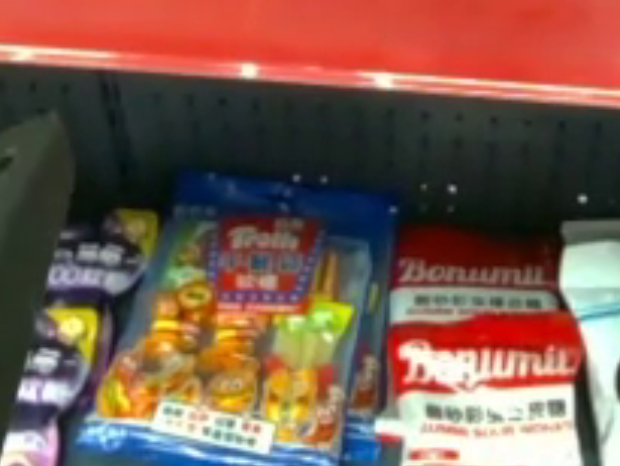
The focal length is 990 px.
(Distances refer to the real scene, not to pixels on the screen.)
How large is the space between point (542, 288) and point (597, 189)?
3.81 inches

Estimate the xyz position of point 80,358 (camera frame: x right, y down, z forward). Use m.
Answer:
(-0.151, 0.083, 0.671)

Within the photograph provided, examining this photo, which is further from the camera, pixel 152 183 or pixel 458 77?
pixel 152 183

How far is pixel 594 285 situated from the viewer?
64.3 cm

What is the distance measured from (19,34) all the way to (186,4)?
5.3 centimetres

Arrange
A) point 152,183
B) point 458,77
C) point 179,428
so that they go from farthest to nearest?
point 152,183, point 179,428, point 458,77

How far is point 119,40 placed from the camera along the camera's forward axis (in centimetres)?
30.1

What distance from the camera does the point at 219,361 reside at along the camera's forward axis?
0.642 metres

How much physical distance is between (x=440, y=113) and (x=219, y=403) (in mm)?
251

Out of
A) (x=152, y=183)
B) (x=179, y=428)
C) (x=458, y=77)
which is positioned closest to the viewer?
(x=458, y=77)

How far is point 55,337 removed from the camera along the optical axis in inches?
26.83

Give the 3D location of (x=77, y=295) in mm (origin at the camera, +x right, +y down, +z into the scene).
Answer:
(-161, 43, 705)

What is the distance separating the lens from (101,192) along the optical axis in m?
0.780

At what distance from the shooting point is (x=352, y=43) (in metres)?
0.289

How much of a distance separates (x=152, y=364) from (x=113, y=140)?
0.194 m

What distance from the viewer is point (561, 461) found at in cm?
59.0

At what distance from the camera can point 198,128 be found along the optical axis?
0.731m

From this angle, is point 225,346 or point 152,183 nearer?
point 225,346

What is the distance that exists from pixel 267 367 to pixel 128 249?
0.155m

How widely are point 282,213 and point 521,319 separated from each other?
18.9cm

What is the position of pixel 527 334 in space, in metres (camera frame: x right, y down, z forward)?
(0.142, 0.066, 0.634)

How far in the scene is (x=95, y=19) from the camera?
300 mm
